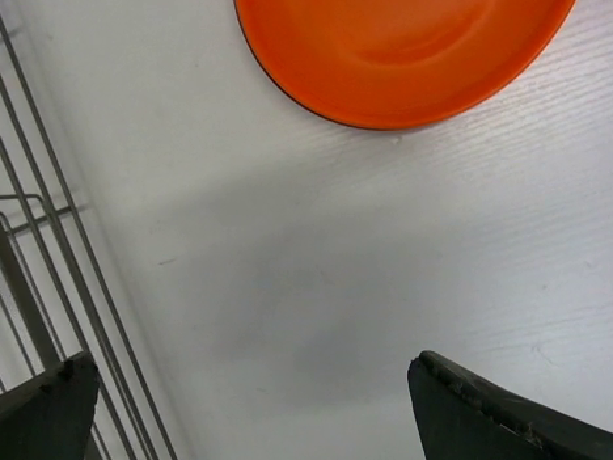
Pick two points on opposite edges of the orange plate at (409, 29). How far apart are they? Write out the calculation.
True size ~ 12.6 cm
Opposite edges: (249, 47), (544, 47)
Size in the image = 544 - 249 = 295 px
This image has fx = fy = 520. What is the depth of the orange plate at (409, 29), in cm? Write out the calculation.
Depth = focal length * true size / size in the image = 520 * 12.6 / 295 = 22.2 cm
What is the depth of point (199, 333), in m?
0.316
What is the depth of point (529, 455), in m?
0.083
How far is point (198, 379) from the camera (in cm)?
32.5
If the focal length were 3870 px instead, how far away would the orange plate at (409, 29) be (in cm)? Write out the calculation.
Depth = focal length * true size / size in the image = 3870 * 12.6 / 295 = 165.3 cm
